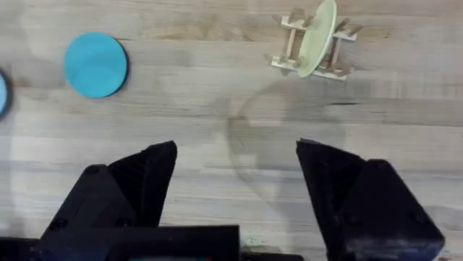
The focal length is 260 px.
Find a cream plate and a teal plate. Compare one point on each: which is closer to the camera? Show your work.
Cream plate: at (318, 35), depth: about 37.2 cm
Teal plate: at (95, 64), depth: about 47.4 cm
Depths: 37.2 < 47.4
Answer: cream plate
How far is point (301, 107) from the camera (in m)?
0.464
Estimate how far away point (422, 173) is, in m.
0.461
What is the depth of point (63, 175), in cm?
49.6
